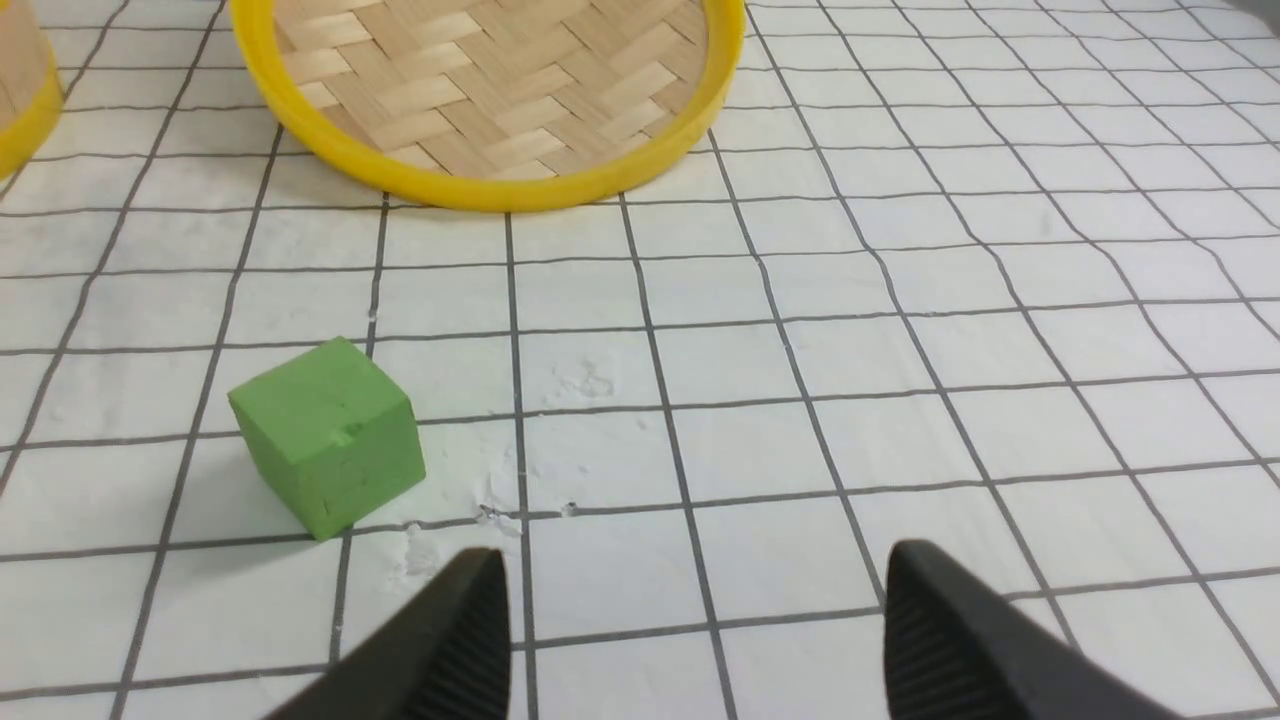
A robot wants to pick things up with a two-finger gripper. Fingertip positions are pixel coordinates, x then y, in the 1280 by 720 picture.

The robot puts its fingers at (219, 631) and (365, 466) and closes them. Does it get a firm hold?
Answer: No

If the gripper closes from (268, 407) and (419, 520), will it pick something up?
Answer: Yes

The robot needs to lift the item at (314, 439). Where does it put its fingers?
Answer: [[269, 544], [417, 410]]

